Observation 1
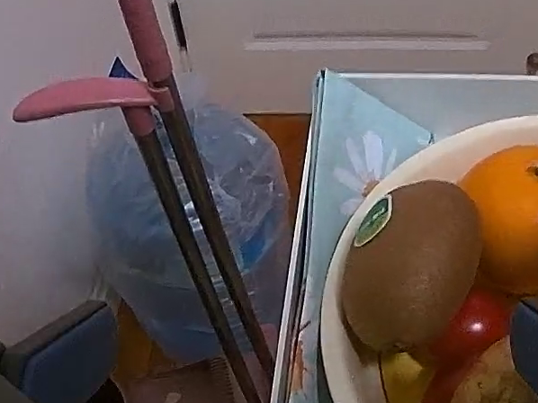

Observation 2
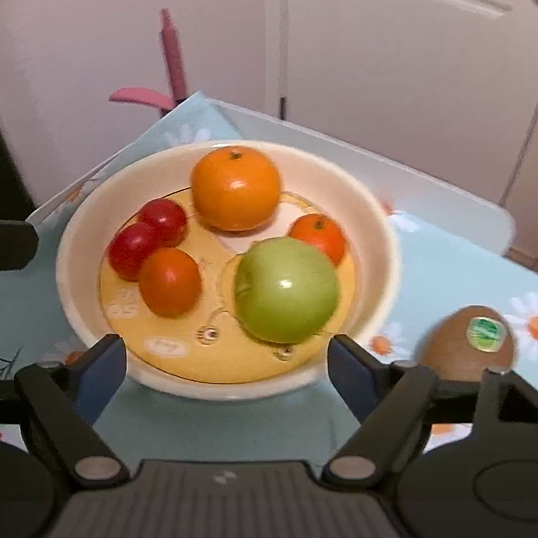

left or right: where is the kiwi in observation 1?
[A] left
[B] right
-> [B] right
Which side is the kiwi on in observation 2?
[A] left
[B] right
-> [B] right
